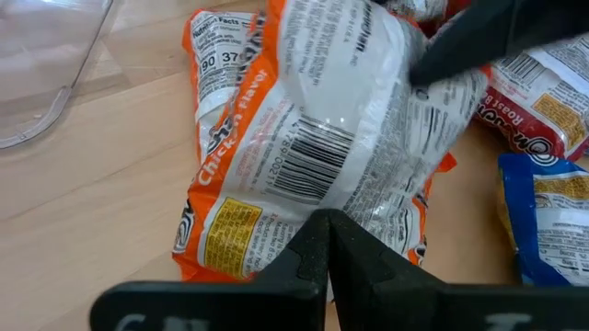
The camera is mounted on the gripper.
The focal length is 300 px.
If I crop a thin strip at a time from the left side, which of the barcode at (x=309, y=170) or the blue-edged packet at (x=545, y=183) stays in the picture longer?
the blue-edged packet
Advising a photographer using on-camera flash on two matching objects: which risks being overexposed, the blue-edged packet at (x=545, y=183) or the barcode?
the barcode
With equal real widths, which would appear wider in the image: the barcode or the blue-edged packet at (x=545, y=183)?
the barcode
Which side of the image, left or right, is farther from the blue-edged packet at (x=545, y=183)?
left
